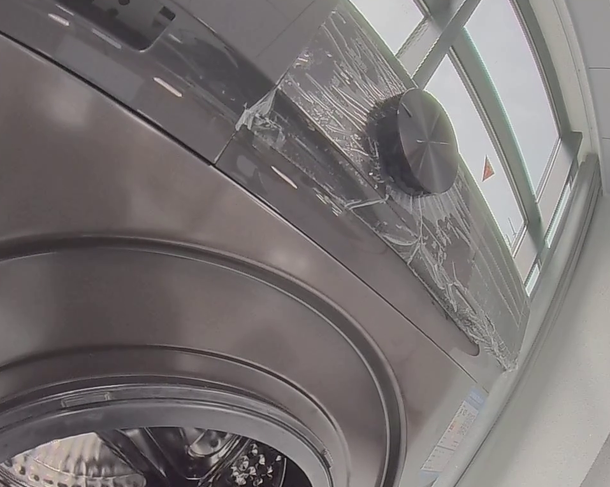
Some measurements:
### Going by depth from the camera, is the point at [139, 401] the nearer one relative to the point at [586, 272]? (Y/N)
Y

### How far away from the viewer does the point at [289, 164] sit (meters)? Digits only.
0.15

### Is the point at [428, 412] nearer than 0.1 meters to the camera or not? (Y/N)
N

### Checking: how far is the point at [554, 263] from my camera right now (meters)? Digits only.
1.90

### dist the point at [428, 412] to the point at [542, 401] (meters)? Digits only.
2.17

